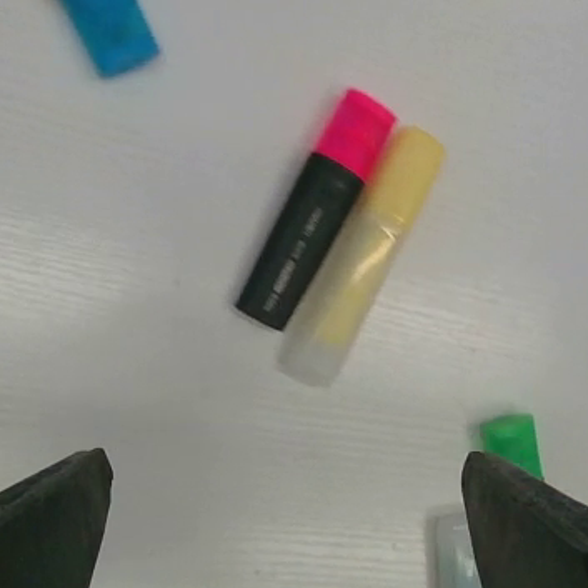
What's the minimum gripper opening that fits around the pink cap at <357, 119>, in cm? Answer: 2.6 cm
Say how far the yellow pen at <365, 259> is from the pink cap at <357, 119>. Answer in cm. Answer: 5.7 cm
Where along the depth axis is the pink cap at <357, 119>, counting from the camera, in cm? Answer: 26.9 cm
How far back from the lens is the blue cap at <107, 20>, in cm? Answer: 24.3 cm
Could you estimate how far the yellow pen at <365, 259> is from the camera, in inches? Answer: 11.0 in
